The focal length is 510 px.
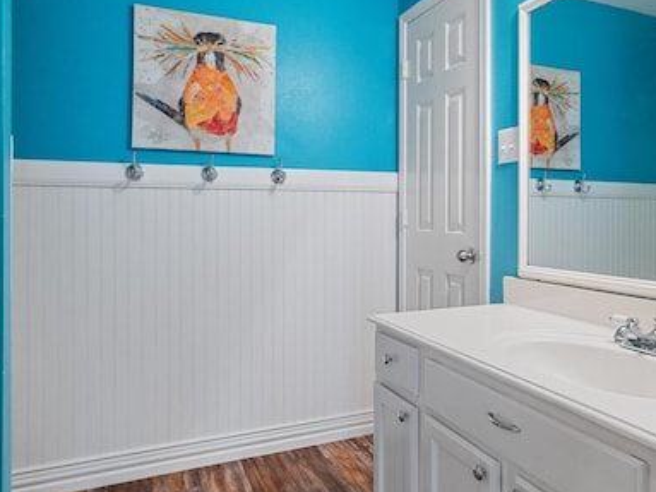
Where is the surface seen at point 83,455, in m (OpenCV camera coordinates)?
(-0.99, 0.85, 2.16)

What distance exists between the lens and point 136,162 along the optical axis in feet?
7.19

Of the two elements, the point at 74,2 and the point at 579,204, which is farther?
the point at 74,2

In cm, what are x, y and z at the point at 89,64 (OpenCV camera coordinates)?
(-96, -74, 212)

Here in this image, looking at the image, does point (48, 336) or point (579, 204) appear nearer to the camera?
point (579, 204)

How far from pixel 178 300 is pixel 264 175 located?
673 millimetres

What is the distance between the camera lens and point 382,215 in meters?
2.59

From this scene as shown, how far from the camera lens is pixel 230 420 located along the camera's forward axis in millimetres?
2367

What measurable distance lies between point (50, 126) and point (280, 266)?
110cm

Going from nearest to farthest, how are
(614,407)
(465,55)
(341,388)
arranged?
(614,407), (465,55), (341,388)

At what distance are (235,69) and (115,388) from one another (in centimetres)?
147

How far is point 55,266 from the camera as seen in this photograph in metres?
2.10

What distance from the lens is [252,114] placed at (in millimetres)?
2323

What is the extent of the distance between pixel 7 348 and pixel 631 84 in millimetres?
1826

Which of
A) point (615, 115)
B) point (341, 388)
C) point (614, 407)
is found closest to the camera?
point (614, 407)

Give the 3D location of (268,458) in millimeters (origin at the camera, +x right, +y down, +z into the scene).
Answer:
(-265, 968, 2367)

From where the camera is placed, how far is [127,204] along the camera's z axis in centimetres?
218

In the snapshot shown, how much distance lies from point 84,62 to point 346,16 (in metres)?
1.21

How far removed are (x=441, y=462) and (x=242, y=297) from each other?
1.31 meters

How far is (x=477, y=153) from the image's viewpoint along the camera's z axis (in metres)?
1.99

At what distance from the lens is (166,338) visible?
7.42 feet

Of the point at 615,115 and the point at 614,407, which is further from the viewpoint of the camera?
the point at 615,115

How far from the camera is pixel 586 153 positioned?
1.54 metres
